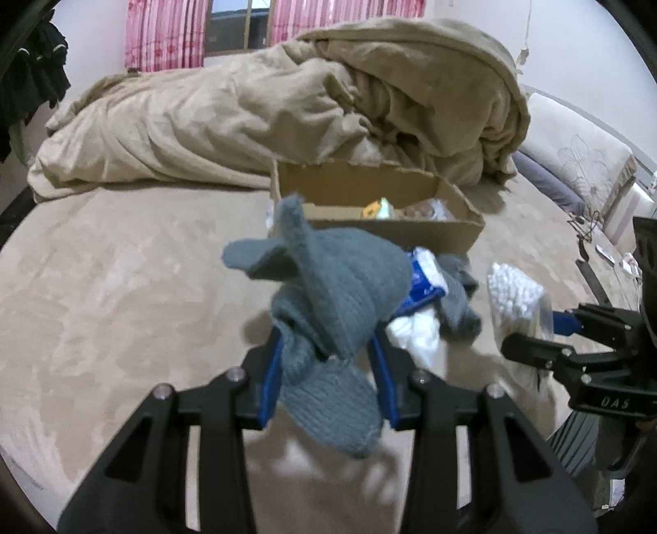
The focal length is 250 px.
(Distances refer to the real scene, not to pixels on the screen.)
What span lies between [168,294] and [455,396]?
0.784ft

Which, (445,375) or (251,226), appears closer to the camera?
(445,375)

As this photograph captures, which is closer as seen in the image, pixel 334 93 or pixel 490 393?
pixel 490 393

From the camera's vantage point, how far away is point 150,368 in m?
0.153

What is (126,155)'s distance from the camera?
0.304 m

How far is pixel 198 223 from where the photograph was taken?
292 millimetres

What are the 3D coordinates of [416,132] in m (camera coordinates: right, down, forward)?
(0.155, -0.231, 0.373)

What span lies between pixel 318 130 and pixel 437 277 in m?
0.271

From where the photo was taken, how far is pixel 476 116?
0.305 metres

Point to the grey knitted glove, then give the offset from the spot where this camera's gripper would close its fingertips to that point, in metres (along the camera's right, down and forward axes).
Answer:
(332,303), offset (0.002, -0.021, -0.041)

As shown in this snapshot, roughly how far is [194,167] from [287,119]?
163 mm

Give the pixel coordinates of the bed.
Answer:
(115,295)

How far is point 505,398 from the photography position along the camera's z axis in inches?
2.28

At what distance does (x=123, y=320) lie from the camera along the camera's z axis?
17.5 centimetres

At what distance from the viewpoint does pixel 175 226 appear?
0.925 feet

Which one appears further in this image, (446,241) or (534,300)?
(446,241)

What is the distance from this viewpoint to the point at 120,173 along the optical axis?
32.0 cm

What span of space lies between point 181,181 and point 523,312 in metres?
0.479

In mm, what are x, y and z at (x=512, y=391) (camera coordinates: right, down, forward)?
(186, 126, 177)
